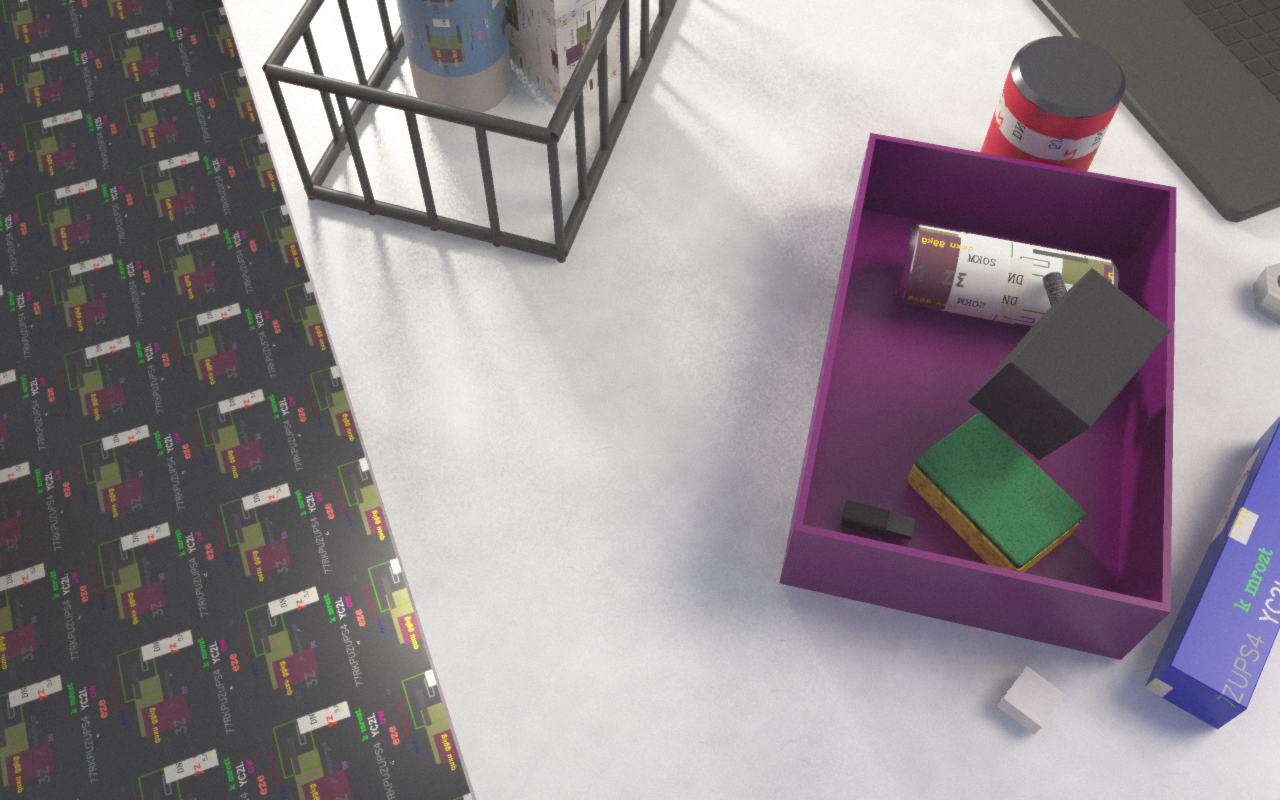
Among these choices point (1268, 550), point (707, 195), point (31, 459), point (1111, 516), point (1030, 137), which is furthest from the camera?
point (31, 459)

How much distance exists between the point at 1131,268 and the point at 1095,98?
128 mm

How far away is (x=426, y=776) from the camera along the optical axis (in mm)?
1492

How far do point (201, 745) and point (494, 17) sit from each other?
41.57 inches

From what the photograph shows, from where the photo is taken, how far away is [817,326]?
81.8 centimetres

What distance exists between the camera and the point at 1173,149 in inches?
35.01

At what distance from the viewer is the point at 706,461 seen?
2.505 ft

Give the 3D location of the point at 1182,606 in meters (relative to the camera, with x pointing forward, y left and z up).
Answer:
(0.711, -0.319, -0.121)

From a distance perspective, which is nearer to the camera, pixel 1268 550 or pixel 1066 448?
pixel 1268 550

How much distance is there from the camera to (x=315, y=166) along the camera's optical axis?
89.0 cm

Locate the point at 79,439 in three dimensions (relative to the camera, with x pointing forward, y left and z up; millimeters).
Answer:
(1736, 804, -57)

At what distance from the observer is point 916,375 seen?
794 millimetres

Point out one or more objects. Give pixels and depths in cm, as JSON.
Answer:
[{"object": "block", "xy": [1031, 700], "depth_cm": 67.0}]

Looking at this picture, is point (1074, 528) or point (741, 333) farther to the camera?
point (741, 333)

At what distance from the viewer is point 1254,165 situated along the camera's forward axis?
879 mm

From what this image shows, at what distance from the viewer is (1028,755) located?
0.669m

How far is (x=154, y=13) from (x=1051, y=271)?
1.928 m

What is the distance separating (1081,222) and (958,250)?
0.356ft
